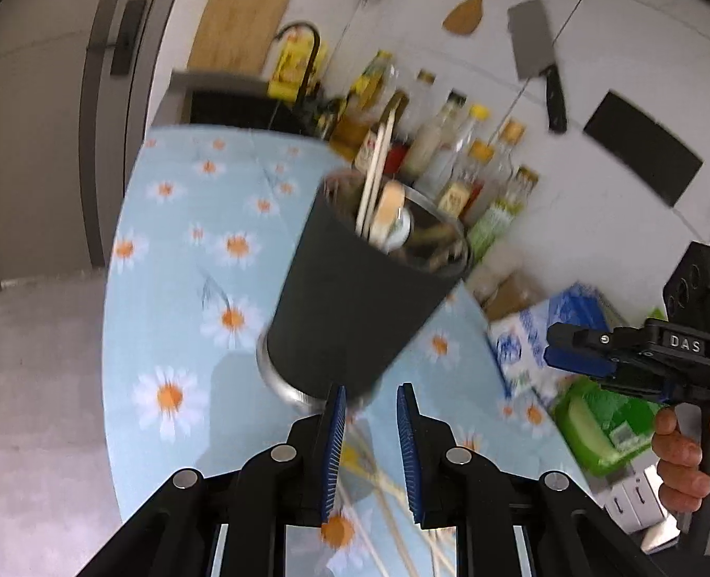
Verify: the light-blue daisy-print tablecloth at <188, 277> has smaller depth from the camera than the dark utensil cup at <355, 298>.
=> no
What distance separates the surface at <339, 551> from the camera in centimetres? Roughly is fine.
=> 17
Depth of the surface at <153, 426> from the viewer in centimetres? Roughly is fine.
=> 19
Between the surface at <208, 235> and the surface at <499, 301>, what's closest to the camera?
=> surface at <208, 235>
